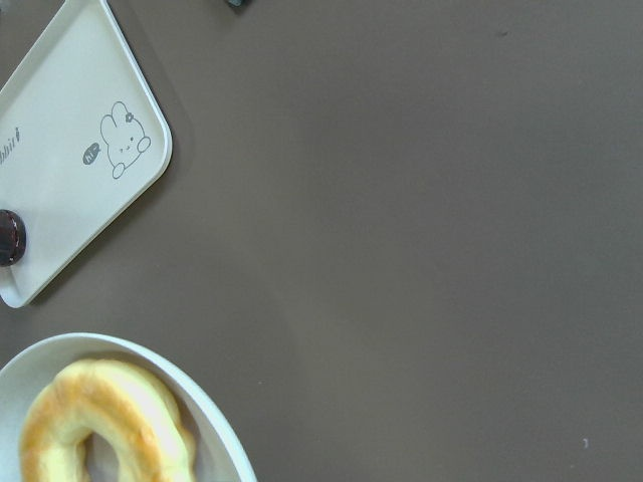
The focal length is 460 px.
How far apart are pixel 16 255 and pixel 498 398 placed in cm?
51.1

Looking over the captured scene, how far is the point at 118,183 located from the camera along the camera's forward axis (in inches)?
17.33

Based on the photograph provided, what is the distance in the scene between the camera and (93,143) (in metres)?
0.457

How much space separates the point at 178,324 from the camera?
1.349 feet

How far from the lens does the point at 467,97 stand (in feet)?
0.954

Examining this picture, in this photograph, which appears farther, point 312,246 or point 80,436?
point 312,246

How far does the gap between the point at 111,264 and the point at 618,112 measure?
16.93 inches

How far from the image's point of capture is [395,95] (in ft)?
1.025

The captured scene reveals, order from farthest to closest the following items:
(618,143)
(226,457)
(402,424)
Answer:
(402,424), (618,143), (226,457)

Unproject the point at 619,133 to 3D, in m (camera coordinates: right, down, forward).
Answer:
(0.163, -0.058, 0.254)

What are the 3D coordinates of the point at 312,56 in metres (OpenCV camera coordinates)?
(-0.007, -0.135, 0.342)

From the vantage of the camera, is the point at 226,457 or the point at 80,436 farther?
the point at 80,436

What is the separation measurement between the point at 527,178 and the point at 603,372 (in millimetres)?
115

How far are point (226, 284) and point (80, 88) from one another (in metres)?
0.260

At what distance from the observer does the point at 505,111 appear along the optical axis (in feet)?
0.923

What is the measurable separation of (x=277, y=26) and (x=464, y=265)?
0.745 feet

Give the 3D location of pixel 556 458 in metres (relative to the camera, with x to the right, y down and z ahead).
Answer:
(0.132, 0.124, 0.262)

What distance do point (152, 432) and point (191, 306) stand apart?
0.715 ft

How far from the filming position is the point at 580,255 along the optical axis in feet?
0.839

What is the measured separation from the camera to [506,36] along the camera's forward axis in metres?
0.280

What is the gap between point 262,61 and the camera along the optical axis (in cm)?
36.2

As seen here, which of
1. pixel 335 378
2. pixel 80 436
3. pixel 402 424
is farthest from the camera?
pixel 335 378

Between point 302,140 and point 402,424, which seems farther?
point 302,140
